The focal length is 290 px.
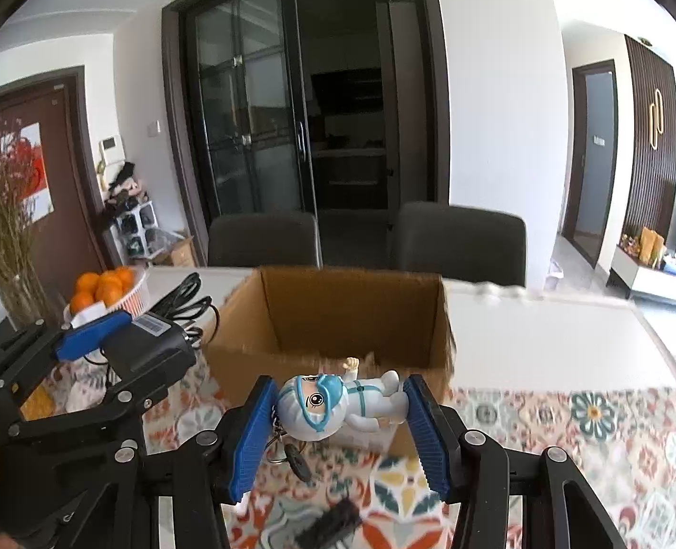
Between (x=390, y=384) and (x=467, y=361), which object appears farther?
(x=467, y=361)

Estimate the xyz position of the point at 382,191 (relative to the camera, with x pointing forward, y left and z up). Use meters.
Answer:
(3.242, -0.500, 0.960)

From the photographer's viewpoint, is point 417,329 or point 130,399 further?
point 417,329

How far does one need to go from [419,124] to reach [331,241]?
5.096ft

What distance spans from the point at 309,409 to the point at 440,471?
0.05m

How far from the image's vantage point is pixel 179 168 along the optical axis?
159.5 cm

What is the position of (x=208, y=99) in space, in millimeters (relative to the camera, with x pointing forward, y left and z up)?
(1455, 788, 1108)

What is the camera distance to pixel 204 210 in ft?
5.98

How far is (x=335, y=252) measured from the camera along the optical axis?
8.323 feet

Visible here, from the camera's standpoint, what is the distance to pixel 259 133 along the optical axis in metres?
1.52

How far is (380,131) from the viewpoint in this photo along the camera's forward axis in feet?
10.01

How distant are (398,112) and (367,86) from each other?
1.95 m

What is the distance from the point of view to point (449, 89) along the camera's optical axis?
3.494ft

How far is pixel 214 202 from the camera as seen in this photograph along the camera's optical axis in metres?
1.79

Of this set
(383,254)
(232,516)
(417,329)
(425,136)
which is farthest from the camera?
(383,254)

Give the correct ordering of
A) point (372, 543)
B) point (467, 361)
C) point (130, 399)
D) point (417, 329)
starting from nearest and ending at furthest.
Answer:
point (130, 399)
point (372, 543)
point (417, 329)
point (467, 361)

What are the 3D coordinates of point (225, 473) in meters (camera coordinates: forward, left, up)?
(0.058, 0.029, -0.049)

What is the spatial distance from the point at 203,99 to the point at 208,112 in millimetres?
106

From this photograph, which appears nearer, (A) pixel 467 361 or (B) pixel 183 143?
(A) pixel 467 361

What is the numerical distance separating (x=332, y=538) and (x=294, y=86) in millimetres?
1699

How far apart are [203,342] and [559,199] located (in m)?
1.59

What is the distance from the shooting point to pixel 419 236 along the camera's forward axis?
0.78m

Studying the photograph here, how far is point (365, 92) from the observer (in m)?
2.89
